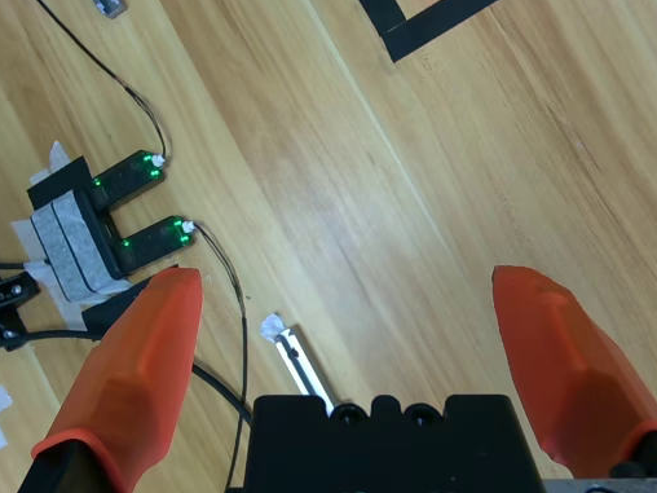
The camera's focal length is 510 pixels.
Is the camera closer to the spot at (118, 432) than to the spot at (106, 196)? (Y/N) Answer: Y
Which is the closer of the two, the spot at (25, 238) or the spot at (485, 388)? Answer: spot at (485, 388)
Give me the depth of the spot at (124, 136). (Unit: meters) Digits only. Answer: 0.371
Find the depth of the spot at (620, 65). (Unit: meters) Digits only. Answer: 0.306
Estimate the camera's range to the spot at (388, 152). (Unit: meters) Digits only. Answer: 0.335
